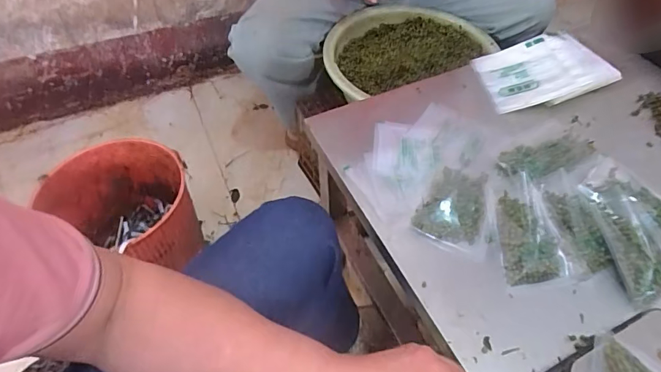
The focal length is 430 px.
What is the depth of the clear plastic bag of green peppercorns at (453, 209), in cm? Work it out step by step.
Opposite edges: (450, 167), (450, 246)
True span ~ 10.1 cm
Span in pixels = 246 - 167 = 79 px
Depth = focal length * true span / span in pixels = 430 * 10.1 / 79 = 55.0 cm
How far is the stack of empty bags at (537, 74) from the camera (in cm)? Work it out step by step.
Opposite edges: (496, 109), (613, 66)
True span ~ 21.7 cm
Span in pixels = sqrt((613 - 496)**2 + (109 - 66)**2) = 125 px
Depth = focal length * true span / span in pixels = 430 * 21.7 / 125 = 74.6 cm
